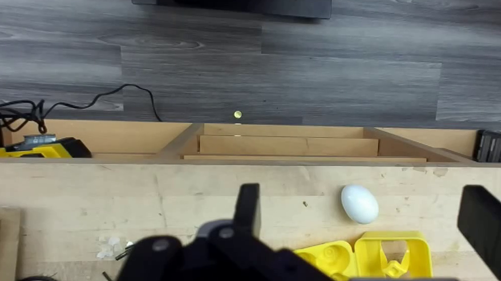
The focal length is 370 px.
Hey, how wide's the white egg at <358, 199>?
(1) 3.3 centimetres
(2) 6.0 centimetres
2
